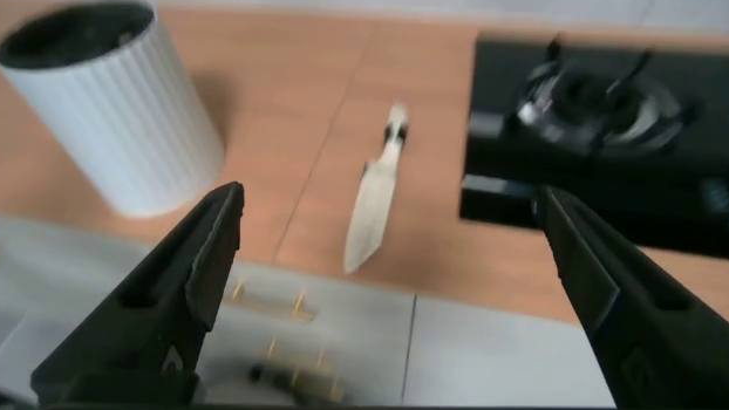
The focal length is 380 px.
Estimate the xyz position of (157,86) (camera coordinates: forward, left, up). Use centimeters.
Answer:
(37.1, 20.2, 11.6)

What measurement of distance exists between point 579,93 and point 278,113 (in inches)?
15.95

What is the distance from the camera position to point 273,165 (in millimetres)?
475

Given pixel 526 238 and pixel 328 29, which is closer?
pixel 526 238

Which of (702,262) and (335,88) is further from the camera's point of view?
(335,88)

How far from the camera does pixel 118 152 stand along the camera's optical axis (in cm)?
37.2

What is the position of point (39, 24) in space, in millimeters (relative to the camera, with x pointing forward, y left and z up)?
(366, 315, 175)

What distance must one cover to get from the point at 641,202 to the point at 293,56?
0.51 m

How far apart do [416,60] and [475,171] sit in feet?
0.74

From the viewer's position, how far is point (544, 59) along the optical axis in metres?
0.55

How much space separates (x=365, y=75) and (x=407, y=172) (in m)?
0.19

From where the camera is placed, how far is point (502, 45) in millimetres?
579

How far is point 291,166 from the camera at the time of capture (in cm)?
47.2

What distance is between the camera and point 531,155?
46.2 cm

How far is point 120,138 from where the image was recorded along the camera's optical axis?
36.3 centimetres

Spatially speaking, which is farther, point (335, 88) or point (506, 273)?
point (335, 88)

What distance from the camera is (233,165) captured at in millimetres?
478

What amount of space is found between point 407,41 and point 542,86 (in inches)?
8.51

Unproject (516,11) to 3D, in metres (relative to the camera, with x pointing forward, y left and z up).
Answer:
(0.659, -0.261, 0.335)

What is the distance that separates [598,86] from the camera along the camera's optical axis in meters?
0.51

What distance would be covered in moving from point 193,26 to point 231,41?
0.320ft
